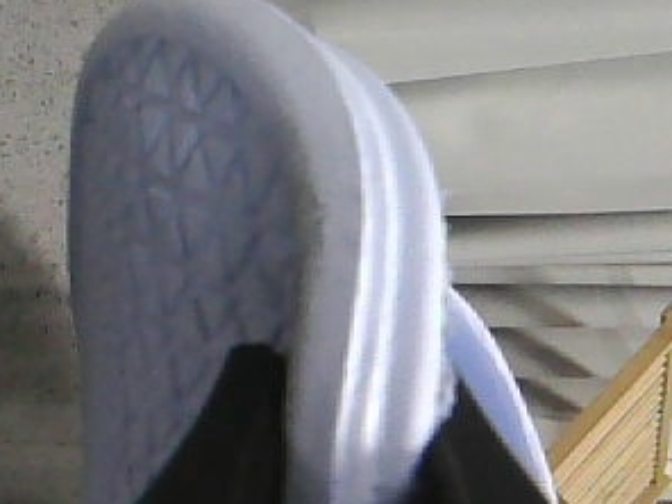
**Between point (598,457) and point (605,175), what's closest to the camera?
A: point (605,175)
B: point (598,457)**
A

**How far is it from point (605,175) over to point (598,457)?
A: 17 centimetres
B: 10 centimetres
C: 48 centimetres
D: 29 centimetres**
D

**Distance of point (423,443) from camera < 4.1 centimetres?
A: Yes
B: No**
B

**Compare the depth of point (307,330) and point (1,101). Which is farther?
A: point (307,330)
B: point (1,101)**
B

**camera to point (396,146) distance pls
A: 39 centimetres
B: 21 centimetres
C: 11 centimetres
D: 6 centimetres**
C

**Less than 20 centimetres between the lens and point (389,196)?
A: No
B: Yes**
B

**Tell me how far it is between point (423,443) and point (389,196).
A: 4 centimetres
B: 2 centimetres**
B

